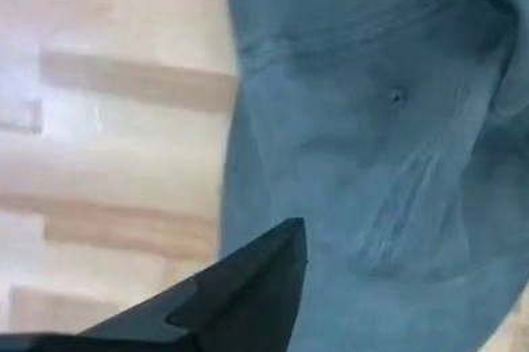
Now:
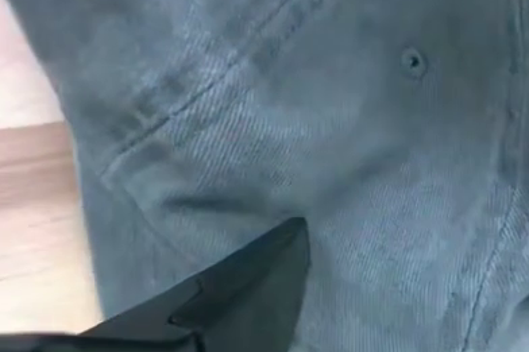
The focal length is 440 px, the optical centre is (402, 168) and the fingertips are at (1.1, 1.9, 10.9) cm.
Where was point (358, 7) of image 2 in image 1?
[373, 57]
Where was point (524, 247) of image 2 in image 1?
[409, 215]
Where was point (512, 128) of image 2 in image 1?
[429, 146]
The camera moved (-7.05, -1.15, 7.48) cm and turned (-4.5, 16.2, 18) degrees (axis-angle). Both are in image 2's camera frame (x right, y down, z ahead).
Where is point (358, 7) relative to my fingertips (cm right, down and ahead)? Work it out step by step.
In image 1: (373, 57)
Lens distortion: small
With the camera's turn undone = (373, 57) rotated by (4.5, -16.2, -18) degrees = (199, 47)
Parallax in x = 199 - 358 = -159 px
Pixels from centre = 199 - 402 = -203 px
Depth = (focal length · move right - pixels from centre · move ahead) / parallax = (440 · (-7.05) - (-203) · 7.48) / (-159) = (-3102 - (-1518.44)) / (-159) = -1583.56 / (-159) = 10.0 cm
Right of the camera = (x - centre x) · depth / focal length = (358 - 402) · 10.0 / 440 = -1.0 cm
Down from the camera = (y - centre y) · depth / focal length = (7 - 168) · 10.0 / 440 = -3.7 cm
From the fingertips = (right, down, depth) - fingertips = (-1.0, -3.7, 10.0) - (1.1, 1.9, 10.9) = (-2.1, -5.6, -0.9) cm
Would closing now pinch that exact spot? no
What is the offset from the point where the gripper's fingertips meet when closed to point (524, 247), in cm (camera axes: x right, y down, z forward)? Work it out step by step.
In image 1: (409, 215)
Lens distortion: small
With the camera's turn undone = (409, 215) rotated by (4.5, -16.2, -18) degrees = (293, 197)
Parallax in x = 293 - 524 = -231 px
Pixels from centre = 293 - 402 = -109 px
Depth = (focal length · move right - pixels from centre · move ahead) / parallax = (440 · (-7.05) - (-109) · 7.48) / (-231) = (-3102 - (-815.32)) / (-231) = -2286.68 / (-231) = 9.9 cm
Right of the camera = (x - centre x) · depth / focal length = (524 - 402) · 9.9 / 440 = 2.7 cm
Down from the camera = (y - centre y) · depth / focal length = (247 - 168) · 9.9 / 440 = 1.8 cm
From the fingertips = (right, down, depth) - fingertips = (2.7, 1.8, 9.9) - (1.1, 1.9, 10.9) = (1.6, -0.1, -1.0) cm
Would closing now pinch that exact spot? yes
